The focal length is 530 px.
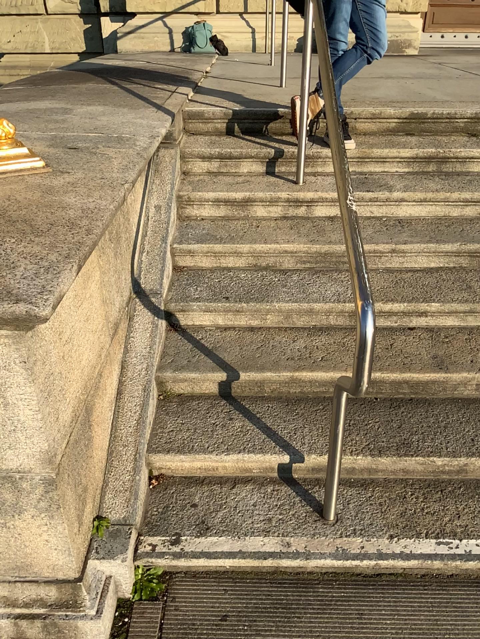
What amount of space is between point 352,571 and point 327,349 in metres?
0.85

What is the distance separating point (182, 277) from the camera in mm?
2367

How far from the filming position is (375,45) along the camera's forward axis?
253 cm

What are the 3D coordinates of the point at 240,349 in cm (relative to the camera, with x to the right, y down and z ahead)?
(0, 15, 220)

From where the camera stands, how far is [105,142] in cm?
204

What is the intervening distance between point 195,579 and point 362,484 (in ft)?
2.17

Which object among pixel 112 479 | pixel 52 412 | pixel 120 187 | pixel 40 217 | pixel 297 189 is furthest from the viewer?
pixel 297 189

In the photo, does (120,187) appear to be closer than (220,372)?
Yes

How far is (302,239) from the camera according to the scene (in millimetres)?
2547

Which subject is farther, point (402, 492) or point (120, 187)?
point (402, 492)

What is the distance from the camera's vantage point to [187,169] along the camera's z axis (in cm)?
283

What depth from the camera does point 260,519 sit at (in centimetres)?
176

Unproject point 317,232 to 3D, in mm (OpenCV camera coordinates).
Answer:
(385, -395, 2600)

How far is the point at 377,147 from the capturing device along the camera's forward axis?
2.99 meters

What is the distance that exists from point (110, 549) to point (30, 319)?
957mm

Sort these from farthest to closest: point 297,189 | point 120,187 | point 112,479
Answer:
point 297,189
point 112,479
point 120,187

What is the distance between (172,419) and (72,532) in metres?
0.58

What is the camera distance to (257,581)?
5.65ft

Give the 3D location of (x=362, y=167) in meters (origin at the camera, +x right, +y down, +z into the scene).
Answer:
(0.66, -0.78, 2.83)

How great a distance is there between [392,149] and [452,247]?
0.80 meters

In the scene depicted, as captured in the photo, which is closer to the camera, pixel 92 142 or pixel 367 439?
pixel 367 439

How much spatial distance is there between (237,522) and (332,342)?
0.84 meters

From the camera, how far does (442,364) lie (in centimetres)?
216
